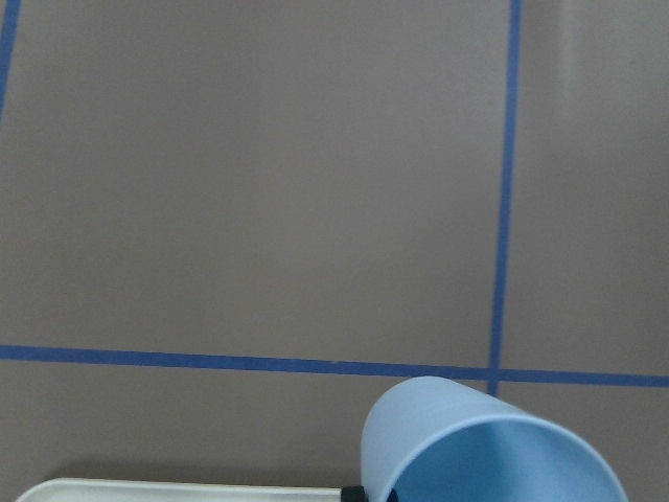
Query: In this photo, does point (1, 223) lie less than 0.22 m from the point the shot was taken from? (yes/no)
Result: No.
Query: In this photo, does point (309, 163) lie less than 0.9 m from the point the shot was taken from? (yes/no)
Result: Yes.
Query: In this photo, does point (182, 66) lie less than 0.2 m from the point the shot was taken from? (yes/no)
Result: No.
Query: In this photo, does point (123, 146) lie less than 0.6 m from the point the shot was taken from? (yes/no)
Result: Yes.
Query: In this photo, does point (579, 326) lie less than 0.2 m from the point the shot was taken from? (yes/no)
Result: No.
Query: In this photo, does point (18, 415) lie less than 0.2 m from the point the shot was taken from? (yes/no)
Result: No.
